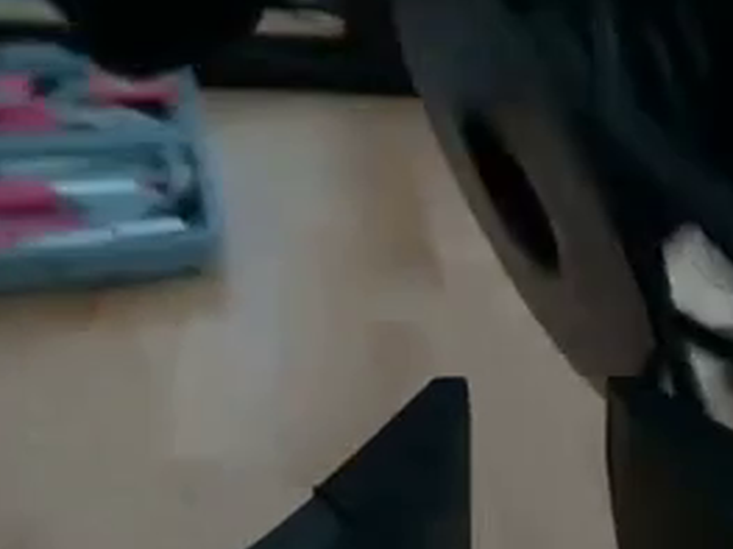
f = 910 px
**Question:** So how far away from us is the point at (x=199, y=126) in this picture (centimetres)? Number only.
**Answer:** 58.0

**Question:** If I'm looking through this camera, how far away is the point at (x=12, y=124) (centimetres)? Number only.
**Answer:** 56.9

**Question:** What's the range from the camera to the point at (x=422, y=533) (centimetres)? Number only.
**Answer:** 6.7

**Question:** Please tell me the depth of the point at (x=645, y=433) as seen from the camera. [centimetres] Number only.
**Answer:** 8.6

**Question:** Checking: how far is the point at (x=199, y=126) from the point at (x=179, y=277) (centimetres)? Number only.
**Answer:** 13.6

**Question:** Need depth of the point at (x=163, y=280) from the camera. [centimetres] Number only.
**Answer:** 47.9

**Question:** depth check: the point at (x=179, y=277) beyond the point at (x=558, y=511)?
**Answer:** Yep.

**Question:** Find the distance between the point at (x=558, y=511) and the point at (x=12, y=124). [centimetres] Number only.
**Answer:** 40.4

